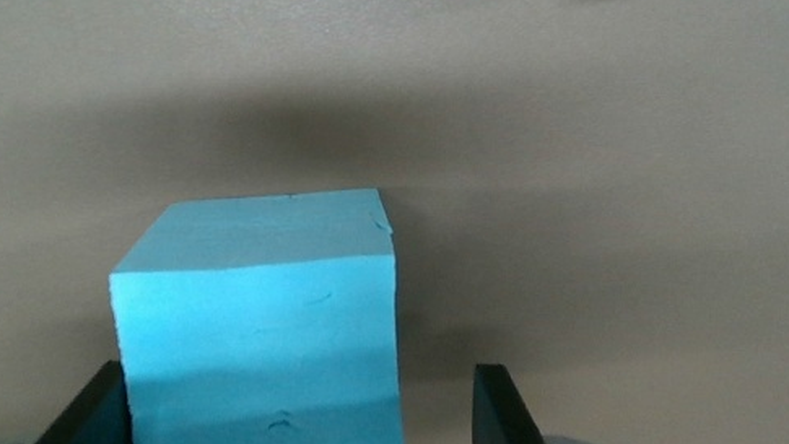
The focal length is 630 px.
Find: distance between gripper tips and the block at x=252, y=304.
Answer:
4.3 cm, roughly.
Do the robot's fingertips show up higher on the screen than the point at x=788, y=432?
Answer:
Yes.
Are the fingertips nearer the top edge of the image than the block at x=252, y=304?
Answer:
No.
